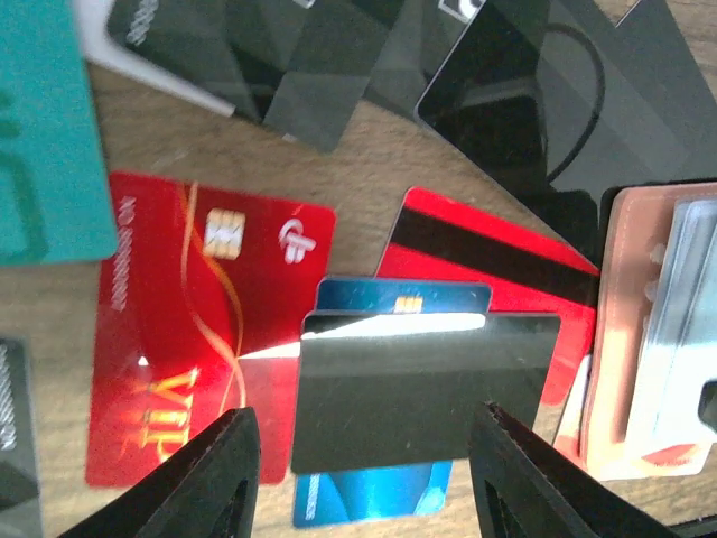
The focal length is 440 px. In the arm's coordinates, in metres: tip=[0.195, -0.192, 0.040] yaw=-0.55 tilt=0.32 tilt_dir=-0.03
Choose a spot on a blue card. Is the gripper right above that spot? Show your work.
Blue card: pixel (407, 490)
Spot straight below the gripper: (331, 361)
Gap right in the image ≈ 0.026 m
Gap up in the image ≈ -0.053 m
Image right, in the arm's axes = (cos(yaw), sin(yaw)) = (cos(-0.55), sin(-0.55)) = (0.853, -0.523)
Image up, in the arm's axes = (-sin(yaw), cos(yaw)) = (0.523, 0.853)
Move = gap right × image right + gap up × image up = 0.026 × (0.853, -0.523) + (-0.053) × (0.523, 0.853) = (-0.006, -0.059) m
Goal = tip + move = (0.195, -0.192) + (-0.006, -0.059) = (0.189, -0.251) m
Distance to move = √((-0.006)² + (-0.059)²) = 0.059 m
Lined up (within 0.02 m)? 0.059 ≥ 0.02, so no
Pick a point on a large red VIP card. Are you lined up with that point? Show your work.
Large red VIP card: pixel (444, 240)
Spot straight below the gripper: (331, 361)
Gap right in the image ≈ 0.034 m
Gap up in the image ≈ 0.034 m
Image right, in the arm's axes = (cos(yaw), sin(yaw)) = (cos(-0.55), sin(-0.55)) = (0.853, -0.523)
Image up, in the arm's axes = (-sin(yaw), cos(yaw)) = (0.523, 0.853)
Move = gap right × image right + gap up × image up = 0.034 × (0.853, -0.523) + 0.034 × (0.523, 0.853) = (0.047, 0.011) m
Goal = tip + move = (0.195, -0.192) + (0.047, 0.011) = (0.242, -0.181) m
Distance to move = √(0.047² + 0.011²) = 0.048 m
Lined up (within 0.02 m)? 0.048 ≥ 0.02, so no
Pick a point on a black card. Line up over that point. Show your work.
Black card: pixel (394, 386)
Spot straight below the gripper: (331, 361)
Gap right in the image ≈ 0.020 m
Gap up in the image ≈ -0.012 m
Image right, in the arm's axes = (cos(yaw), sin(yaw)) = (cos(-0.55), sin(-0.55)) = (0.853, -0.523)
Image up, in the arm's axes = (-sin(yaw), cos(yaw)) = (0.523, 0.853)
Move = gap right × image right + gap up × image up = 0.020 × (0.853, -0.523) + (-0.012) × (0.523, 0.853) = (0.011, -0.021) m
Goal = tip + move = (0.195, -0.192) + (0.011, -0.021) = (0.206, -0.213) m
Distance to move = √(0.011² + (-0.021)²) = 0.024 m
Lined up to begin with (within 0.02 m)? 0.024 ≥ 0.02, so no
